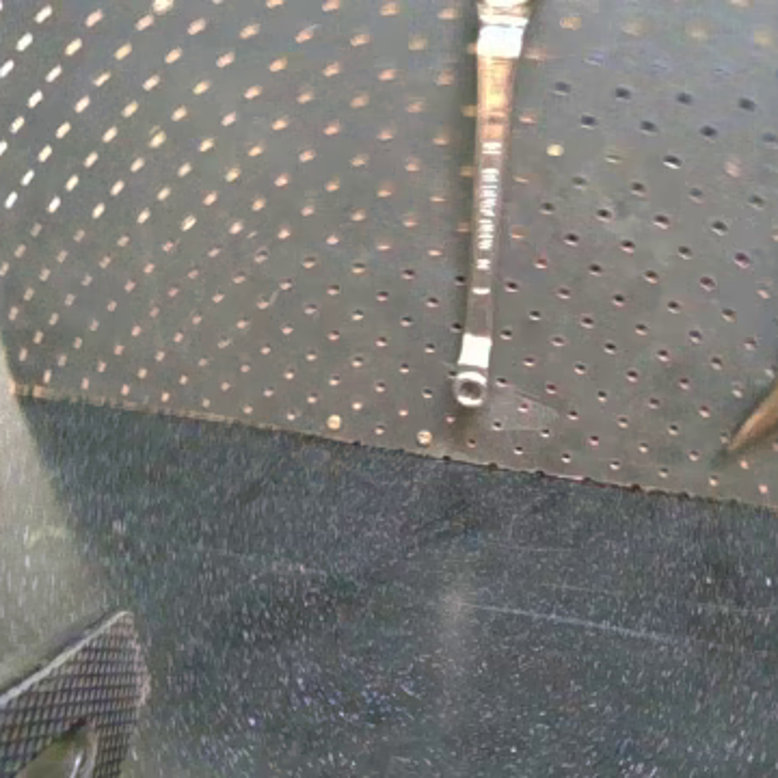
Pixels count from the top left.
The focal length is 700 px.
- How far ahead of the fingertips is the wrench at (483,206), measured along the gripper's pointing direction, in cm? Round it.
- 26 cm from the fingertips.
